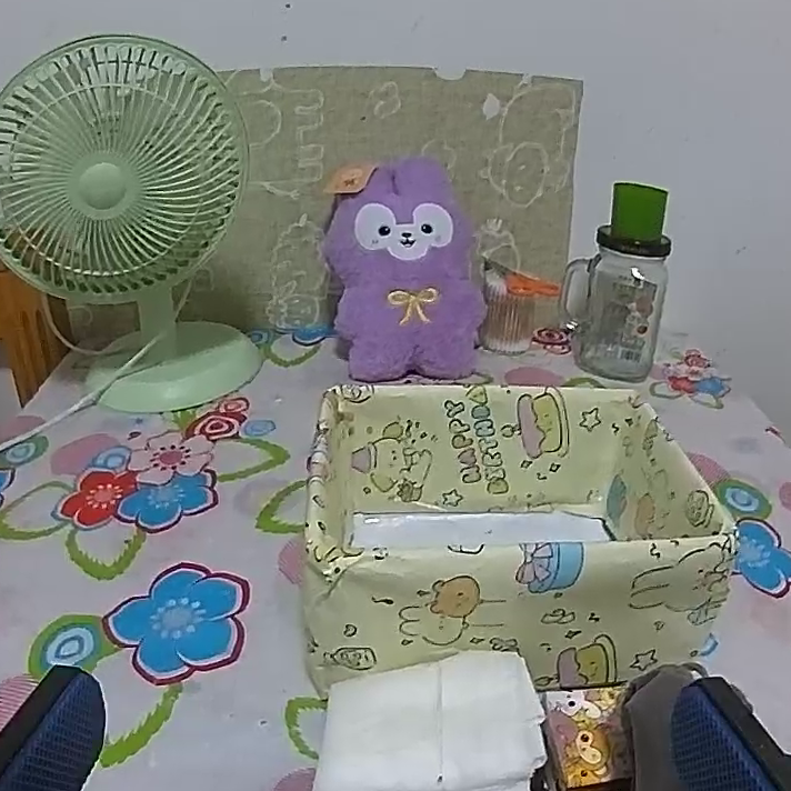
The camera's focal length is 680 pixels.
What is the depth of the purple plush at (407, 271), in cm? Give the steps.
Physical size ≈ 12.0 cm
Opposite edges: (341, 282), (470, 262)
Size in pixels = √((470 − 341)² + (282 − 262)²) = 131 px
Depth = focal length × physical size / size in pixels = 680 × 12.0 / 131 = 62.3 cm
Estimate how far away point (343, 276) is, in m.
0.615
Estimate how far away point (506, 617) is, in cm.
28.7
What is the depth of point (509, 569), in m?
0.271
